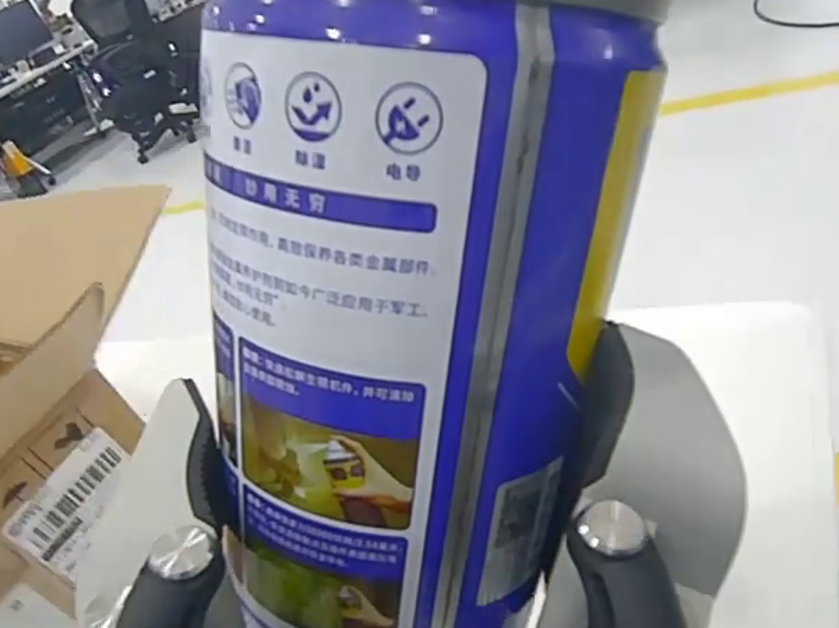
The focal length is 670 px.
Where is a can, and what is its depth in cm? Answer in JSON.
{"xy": [430, 70], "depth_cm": 6.8}
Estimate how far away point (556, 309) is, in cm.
8.6
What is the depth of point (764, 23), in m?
2.592
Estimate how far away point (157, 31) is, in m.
4.281
